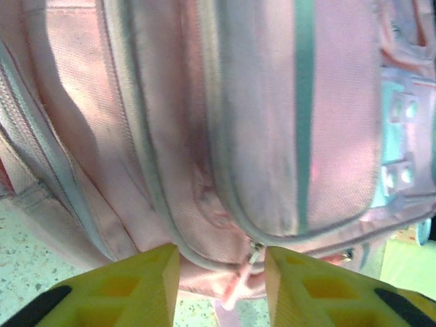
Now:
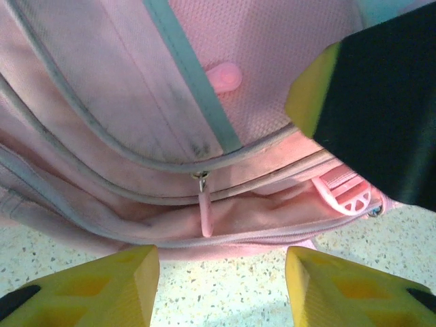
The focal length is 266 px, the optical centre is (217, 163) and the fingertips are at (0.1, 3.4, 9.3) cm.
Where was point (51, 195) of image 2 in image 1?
[76, 201]
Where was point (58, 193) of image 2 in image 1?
[85, 204]
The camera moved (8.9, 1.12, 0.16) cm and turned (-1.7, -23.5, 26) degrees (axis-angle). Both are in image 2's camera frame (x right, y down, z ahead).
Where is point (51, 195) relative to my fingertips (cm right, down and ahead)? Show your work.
Same point in image 1: (76, 201)
Lens distortion: small
Corrected for the turn = (76, 201) rotated by (1.7, 23.5, -26) degrees = (218, 219)
Disparity in x = 218 - 51 = 167 px
Pixels from centre = 218 - 217 = 1 px
Depth = (focal length · move right - pixels from centre · move ahead) / disparity = (266 · 8.9 - 1 · 0.16) / 167 = (2367.4 - 0.16) / 167 = 2367.24 / 167 = 14.2 cm
Right of the camera ≈ -9.0 cm
Down from the camera ≈ 1.8 cm
From the fingertips = (right, down, depth) - fingertips = (-9.0, 1.8, 14.2) - (0.1, 3.4, 9.3) = (-9.1, -1.6, 4.9) cm
Would closing now pinch that exact spot? no
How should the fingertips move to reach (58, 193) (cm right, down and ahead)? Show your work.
Same point in image 1: (85, 204)
Lens distortion: small
Corrected for the turn = (85, 204) rotated by (1.7, 23.5, -26) degrees = (226, 218)
Disparity in x = 226 - 58 = 168 px
Pixels from centre = 226 - 217 = 9 px
Depth = (focal length · move right - pixels from centre · move ahead) / disparity = (266 · 8.9 - 9 · 0.16) / 168 = (2367.4 - 1.44) / 168 = 2365.96 / 168 = 14.1 cm
Right of the camera ≈ -8.6 cm
Down from the camera ≈ 1.6 cm
From the fingertips = (right, down, depth) - fingertips = (-8.6, 1.6, 14.1) - (0.1, 3.4, 9.3) = (-8.7, -1.8, 4.8) cm
Would closing now pinch that exact spot? no
